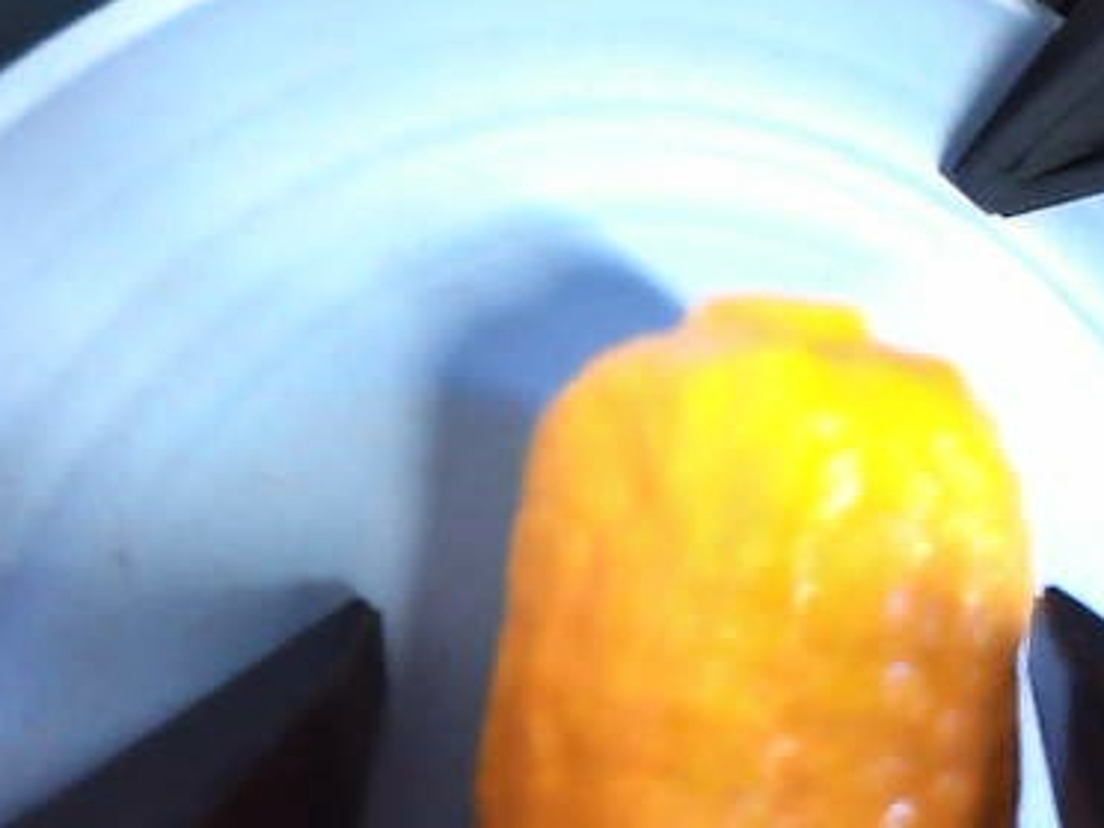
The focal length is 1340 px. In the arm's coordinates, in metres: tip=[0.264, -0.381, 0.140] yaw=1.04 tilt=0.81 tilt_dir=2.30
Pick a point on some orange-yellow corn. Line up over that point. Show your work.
Orange-yellow corn: pixel (749, 695)
Where the gripper would land: (721, 631)
Gap right in the picture ≈ -0.004 m
Gap up in the picture ≈ -0.008 m
Picture right, in the arm's axes = (cos(yaw), sin(yaw)) = (cos(1.04), sin(1.04)) = (0.506, 0.862)
Picture up, in the arm's axes = (-sin(yaw), cos(yaw)) = (-0.862, 0.506)
Move = gap right · picture right + gap up · picture up = -0.004 · (0.506, 0.862) + (-0.008) · (-0.862, 0.506) = (0.005, -0.007) m
Goal = tip + move = (0.264, -0.381) + (0.005, -0.007) = (0.269, -0.388) m
Distance to move = √(0.005² + (-0.007)²) = 0.009 m
Lined up to begin with (within 0.02 m)? 0.009 < 0.02, so yes
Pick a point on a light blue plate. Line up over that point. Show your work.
Light blue plate: pixel (129, 339)
Where the gripper would land: (721, 631)
Gap right in the picture ≈ -0.053 m
Gap up in the picture ≈ 0.022 m
Picture right, in the arm's axes = (cos(yaw), sin(yaw)) = (cos(1.04), sin(1.04)) = (0.506, 0.862)
Picture up, in the arm's axes = (-sin(yaw), cos(yaw)) = (-0.862, 0.506)
Move = gap right · picture right + gap up · picture up = -0.053 · (0.506, 0.862) + 0.022 · (-0.862, 0.506) = (-0.046, -0.035) m
Goal = tip + move = (0.264, -0.381) + (-0.046, -0.035) = (0.218, -0.416) m
Distance to move = √((-0.046)² + (-0.035)²) = 0.058 m
Lined up to begin with (within 0.02 m)? 0.058 ≥ 0.02, so no
